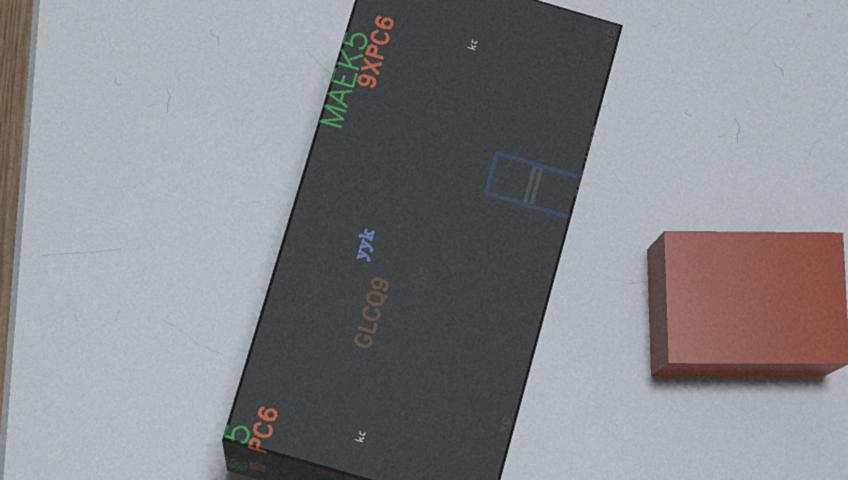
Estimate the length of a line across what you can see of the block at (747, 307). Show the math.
Actual size ≈ 3.9 cm
Endpoints: (747, 232), (747, 375)
Size in the image = 375 − 232 = 143 px
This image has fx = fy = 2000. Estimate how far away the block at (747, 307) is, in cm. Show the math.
Distance = focal length × actual size ÷ size in the image = 2000 × 3.9 ÷ 143 = 54.5 cm
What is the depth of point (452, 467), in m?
0.455
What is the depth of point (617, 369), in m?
0.543
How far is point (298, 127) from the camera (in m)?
0.550
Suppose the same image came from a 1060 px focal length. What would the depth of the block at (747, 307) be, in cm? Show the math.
Distance = focal length × actual size ÷ size in the image = 1060 × 3.9 ÷ 143 = 28.9 cm
